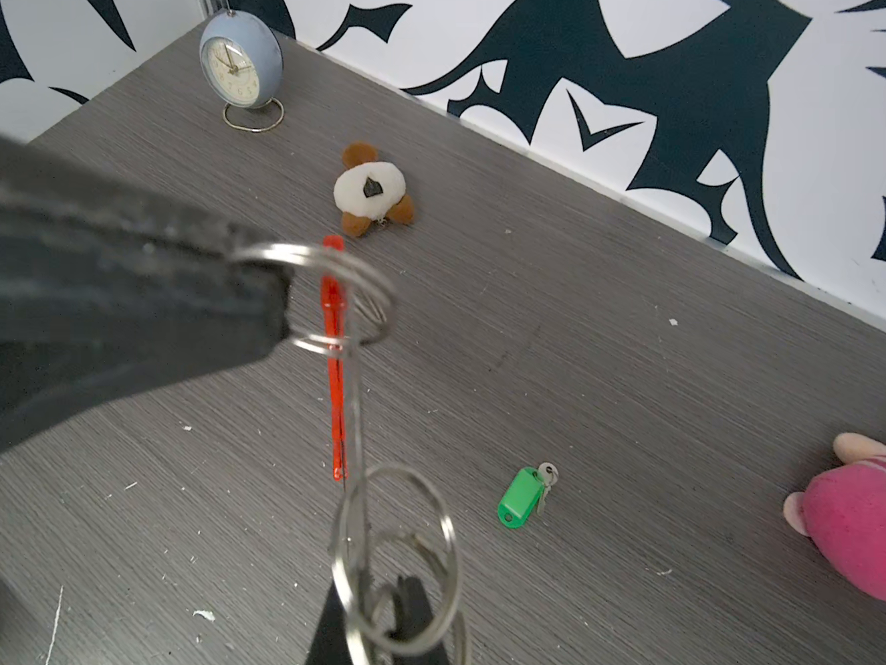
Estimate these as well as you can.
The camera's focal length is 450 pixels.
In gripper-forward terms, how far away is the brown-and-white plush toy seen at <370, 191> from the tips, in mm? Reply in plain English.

In the pointing direction, the distance still to close between the jaws and the brown-and-white plush toy seen at <370, 191> is 413 mm.

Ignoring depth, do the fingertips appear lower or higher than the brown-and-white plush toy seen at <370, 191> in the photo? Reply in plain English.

In the photo, the fingertips appear lower than the brown-and-white plush toy seen at <370, 191>.

